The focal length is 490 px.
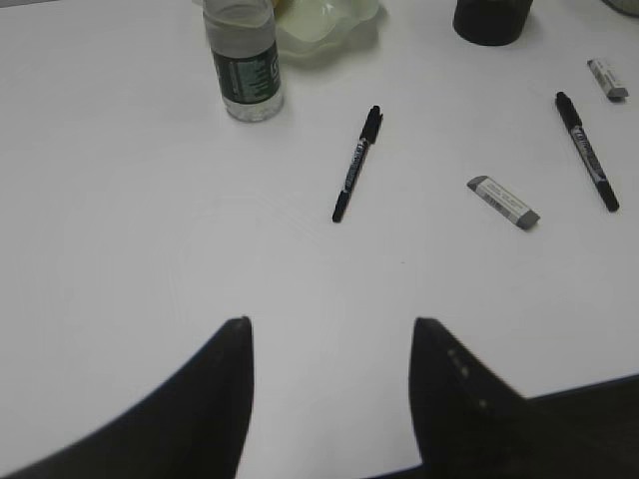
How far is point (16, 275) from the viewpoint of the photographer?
394 millimetres

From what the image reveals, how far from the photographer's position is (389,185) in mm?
440

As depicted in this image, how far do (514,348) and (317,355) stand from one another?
0.141m

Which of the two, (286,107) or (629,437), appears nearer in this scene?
(629,437)

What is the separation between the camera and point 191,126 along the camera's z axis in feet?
1.599

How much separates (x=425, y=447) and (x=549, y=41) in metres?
0.563

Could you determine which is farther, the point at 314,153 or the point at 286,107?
the point at 286,107

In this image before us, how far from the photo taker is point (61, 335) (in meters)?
0.365

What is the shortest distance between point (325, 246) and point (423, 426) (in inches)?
11.78

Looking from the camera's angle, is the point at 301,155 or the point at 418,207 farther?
the point at 301,155

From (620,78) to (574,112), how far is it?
0.091 meters

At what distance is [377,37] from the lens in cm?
56.4

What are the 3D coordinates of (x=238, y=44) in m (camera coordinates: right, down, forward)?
(-0.069, -0.150, 0.417)

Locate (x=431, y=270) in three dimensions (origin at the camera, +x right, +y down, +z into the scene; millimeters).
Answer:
(89, 39, 390)

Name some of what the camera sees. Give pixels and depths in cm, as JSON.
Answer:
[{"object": "eraser", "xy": [503, 202], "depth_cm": 41.6}]

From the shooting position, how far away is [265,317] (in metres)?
0.370

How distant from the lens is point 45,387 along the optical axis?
1.125ft

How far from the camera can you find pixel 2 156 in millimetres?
469
